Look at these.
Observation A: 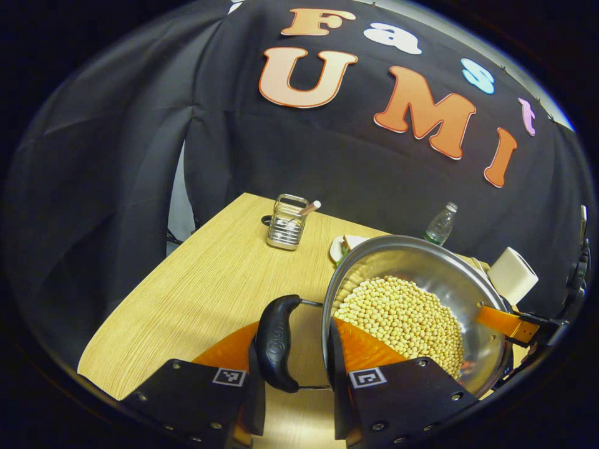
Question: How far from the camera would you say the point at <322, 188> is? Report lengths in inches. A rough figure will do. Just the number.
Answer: 27

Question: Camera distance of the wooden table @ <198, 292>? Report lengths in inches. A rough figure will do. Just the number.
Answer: 11

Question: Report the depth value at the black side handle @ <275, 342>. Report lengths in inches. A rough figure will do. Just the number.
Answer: 4

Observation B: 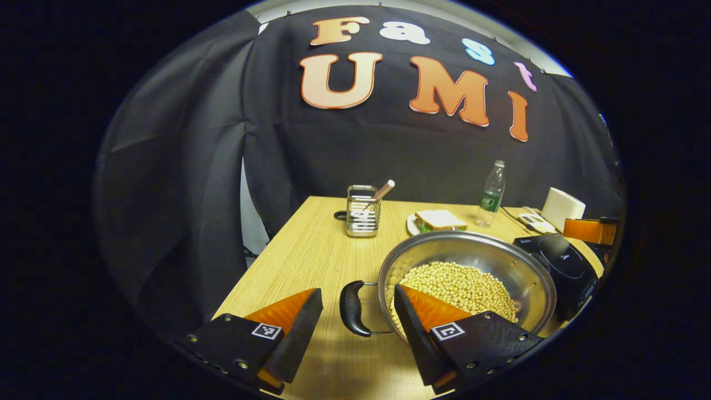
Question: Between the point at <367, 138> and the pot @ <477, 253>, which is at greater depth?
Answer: point at <367, 138>

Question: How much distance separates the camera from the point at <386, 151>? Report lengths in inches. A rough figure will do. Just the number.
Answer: 24

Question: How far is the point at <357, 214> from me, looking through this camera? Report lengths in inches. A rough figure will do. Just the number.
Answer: 15

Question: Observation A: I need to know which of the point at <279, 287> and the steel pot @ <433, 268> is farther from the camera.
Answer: point at <279, 287>

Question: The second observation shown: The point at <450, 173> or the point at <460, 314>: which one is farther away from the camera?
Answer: point at <450, 173>

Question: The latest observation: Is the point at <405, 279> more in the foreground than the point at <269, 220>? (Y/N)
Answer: Y.

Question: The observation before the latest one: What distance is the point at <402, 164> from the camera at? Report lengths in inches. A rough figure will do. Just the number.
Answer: 23

